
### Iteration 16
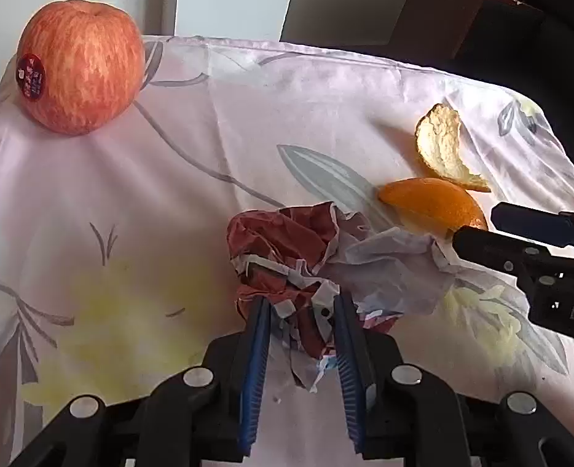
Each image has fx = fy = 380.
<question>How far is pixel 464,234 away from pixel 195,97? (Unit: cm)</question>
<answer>18.7 cm.</answer>
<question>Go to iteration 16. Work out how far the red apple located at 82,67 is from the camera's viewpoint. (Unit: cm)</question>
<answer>15.8 cm.</answer>

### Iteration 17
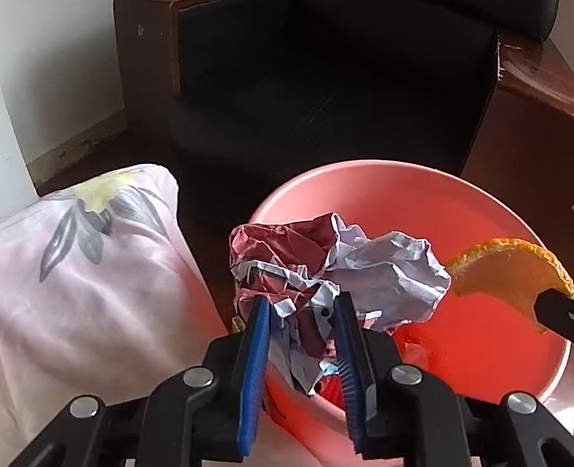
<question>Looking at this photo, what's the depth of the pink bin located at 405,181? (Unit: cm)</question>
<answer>29.6 cm.</answer>
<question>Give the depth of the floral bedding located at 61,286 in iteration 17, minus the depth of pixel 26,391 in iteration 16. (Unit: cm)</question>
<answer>11.4 cm.</answer>
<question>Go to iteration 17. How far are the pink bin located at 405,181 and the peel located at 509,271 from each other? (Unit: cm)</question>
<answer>15.3 cm.</answer>
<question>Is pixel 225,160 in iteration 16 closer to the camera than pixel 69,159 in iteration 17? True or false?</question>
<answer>True.</answer>
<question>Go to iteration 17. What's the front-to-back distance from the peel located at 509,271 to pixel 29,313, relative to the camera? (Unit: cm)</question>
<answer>5.2 cm.</answer>
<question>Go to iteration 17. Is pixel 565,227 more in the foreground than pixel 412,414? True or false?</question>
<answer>False.</answer>
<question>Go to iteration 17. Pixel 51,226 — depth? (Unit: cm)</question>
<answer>24.9 cm.</answer>
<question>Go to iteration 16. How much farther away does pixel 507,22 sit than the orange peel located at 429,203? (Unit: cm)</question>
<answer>52.6 cm.</answer>
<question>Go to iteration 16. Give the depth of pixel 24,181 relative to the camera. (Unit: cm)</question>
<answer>16.7 cm.</answer>
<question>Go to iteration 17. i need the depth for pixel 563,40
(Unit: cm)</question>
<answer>76.9 cm.</answer>
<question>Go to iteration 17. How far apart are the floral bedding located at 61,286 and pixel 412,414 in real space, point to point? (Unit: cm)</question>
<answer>24.1 cm.</answer>
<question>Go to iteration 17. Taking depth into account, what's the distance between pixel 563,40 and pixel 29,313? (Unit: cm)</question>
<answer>127.1 cm.</answer>
